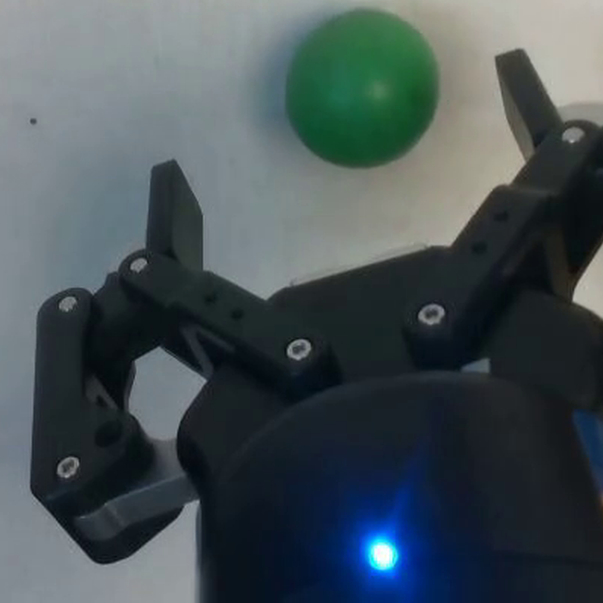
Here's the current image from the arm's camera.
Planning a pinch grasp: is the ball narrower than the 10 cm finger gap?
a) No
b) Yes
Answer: b
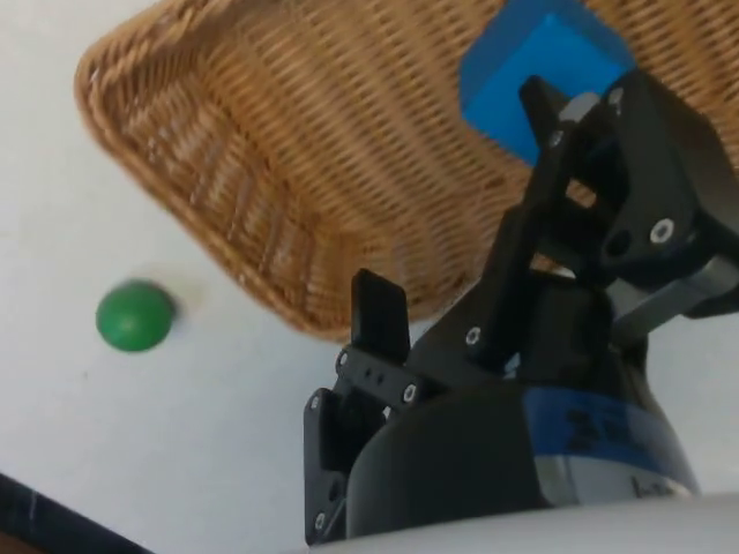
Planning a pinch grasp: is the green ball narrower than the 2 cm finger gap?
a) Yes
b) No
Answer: b
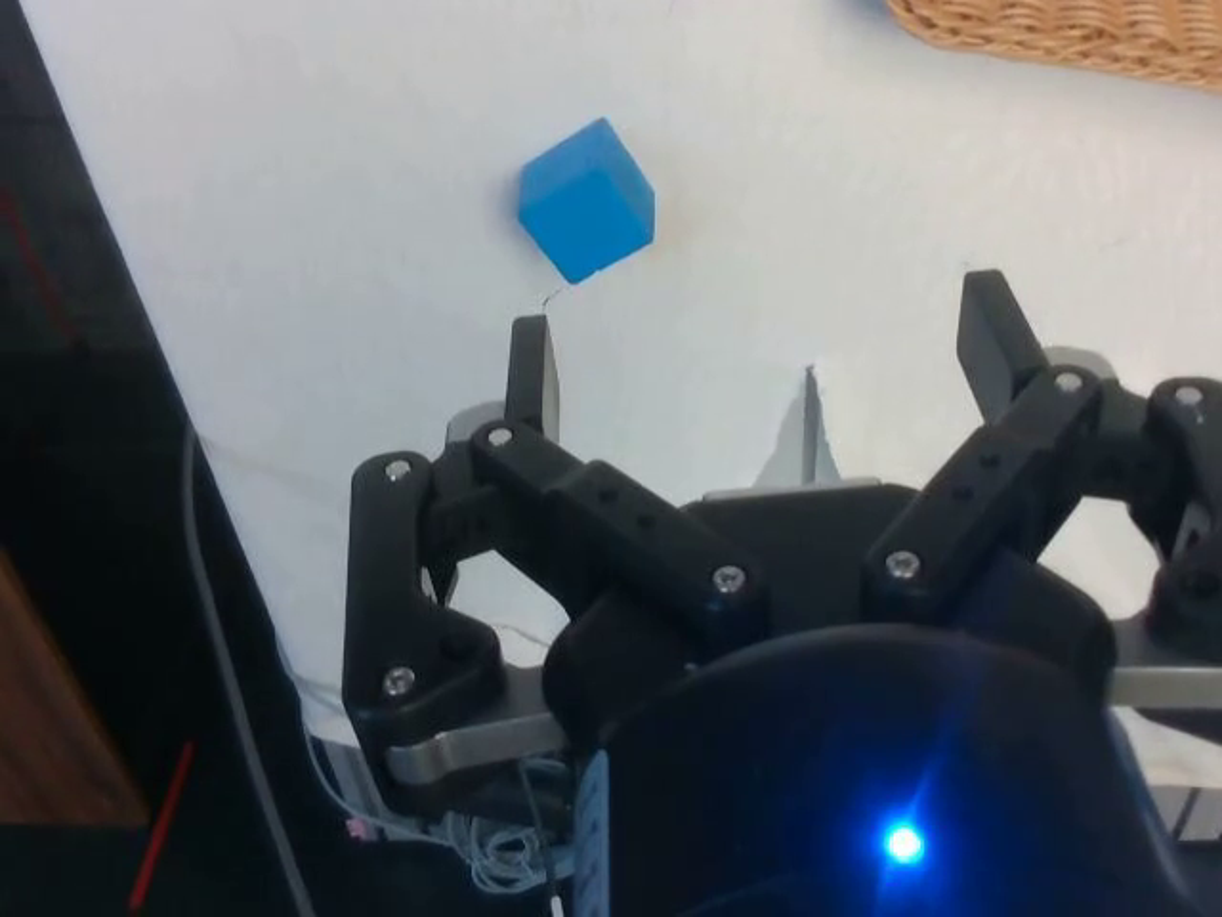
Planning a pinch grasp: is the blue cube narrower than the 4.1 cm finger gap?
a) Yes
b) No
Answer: b
